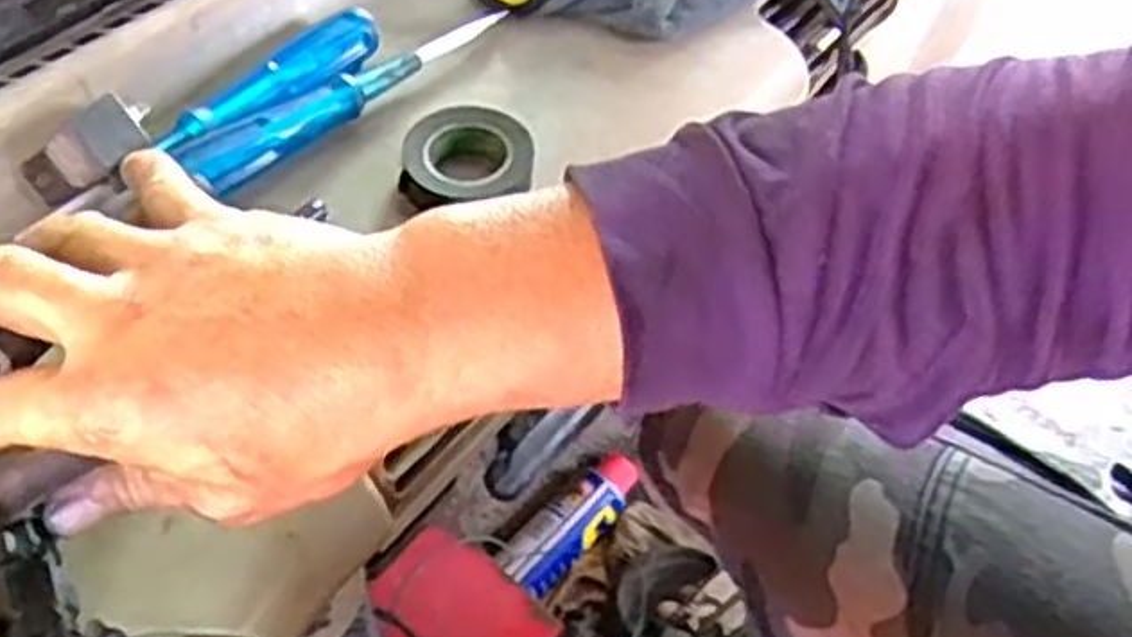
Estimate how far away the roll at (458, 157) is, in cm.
50.8
